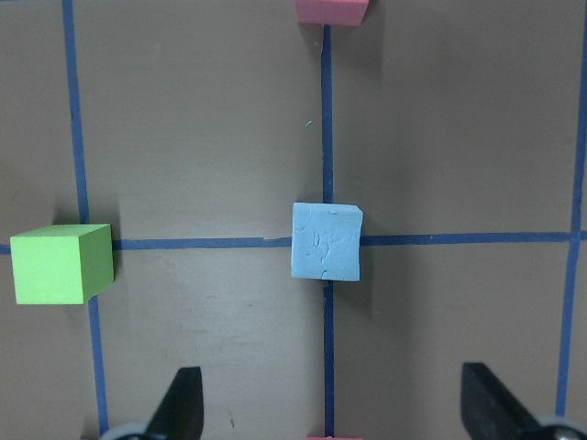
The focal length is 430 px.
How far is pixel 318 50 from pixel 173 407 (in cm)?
34.9

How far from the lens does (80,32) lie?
0.394 meters

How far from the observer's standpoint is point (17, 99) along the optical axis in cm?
40.4

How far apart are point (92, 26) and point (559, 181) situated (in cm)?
46.3

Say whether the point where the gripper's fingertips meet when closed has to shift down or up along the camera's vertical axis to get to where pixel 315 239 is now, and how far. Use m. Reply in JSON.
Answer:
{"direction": "up", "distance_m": 0.042}

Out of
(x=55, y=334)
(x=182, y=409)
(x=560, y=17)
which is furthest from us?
(x=55, y=334)

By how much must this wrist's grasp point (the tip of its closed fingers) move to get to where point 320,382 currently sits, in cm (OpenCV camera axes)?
(1.3, 10.9, 27.9)

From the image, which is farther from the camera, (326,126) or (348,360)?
(348,360)

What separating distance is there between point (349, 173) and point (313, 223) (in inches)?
3.15

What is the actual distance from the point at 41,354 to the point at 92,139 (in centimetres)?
23.0

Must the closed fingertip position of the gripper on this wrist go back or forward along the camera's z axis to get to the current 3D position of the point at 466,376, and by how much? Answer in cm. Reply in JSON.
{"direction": "back", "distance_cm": 2.0}

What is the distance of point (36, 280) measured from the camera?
1.199 ft

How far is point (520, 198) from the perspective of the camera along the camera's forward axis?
408 mm

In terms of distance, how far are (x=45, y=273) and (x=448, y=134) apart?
15.03 inches

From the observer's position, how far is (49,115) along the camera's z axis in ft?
1.330

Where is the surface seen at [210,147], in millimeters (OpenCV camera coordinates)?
(-82, -71, 407)

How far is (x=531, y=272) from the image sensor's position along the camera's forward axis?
418 mm

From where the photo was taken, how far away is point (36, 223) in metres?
0.421

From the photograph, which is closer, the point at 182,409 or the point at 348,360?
the point at 182,409

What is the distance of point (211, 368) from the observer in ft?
1.441

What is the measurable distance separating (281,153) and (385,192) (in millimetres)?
107

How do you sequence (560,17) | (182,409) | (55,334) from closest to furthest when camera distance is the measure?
(182,409)
(560,17)
(55,334)

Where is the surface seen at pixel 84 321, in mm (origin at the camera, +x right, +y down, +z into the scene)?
(-216, 102, 435)

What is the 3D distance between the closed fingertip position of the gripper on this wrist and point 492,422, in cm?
5.9

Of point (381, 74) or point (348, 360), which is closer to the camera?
point (381, 74)

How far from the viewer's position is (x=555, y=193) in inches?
16.01

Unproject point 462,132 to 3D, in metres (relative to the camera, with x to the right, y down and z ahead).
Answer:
(0.157, -0.084, 0.400)
